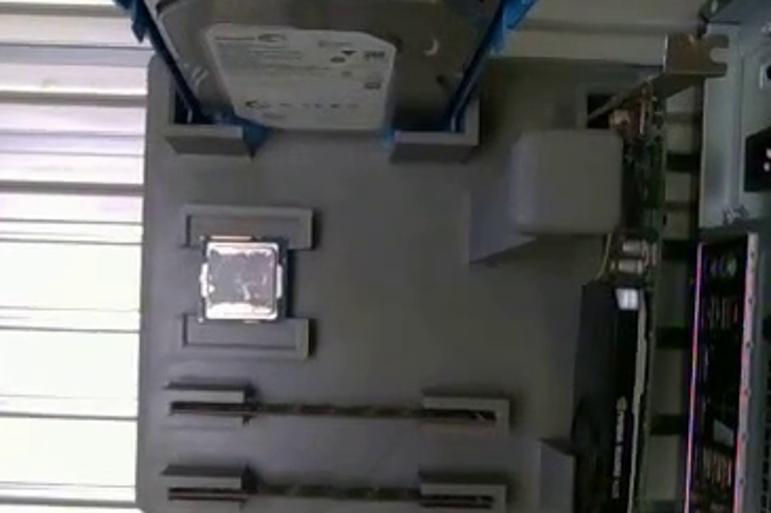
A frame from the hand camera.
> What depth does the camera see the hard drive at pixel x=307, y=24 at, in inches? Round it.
9 in
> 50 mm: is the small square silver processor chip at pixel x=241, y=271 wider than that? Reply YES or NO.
NO
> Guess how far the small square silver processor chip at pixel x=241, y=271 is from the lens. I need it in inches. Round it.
14 in
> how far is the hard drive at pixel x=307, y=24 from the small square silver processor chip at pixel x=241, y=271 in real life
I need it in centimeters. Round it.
13 cm
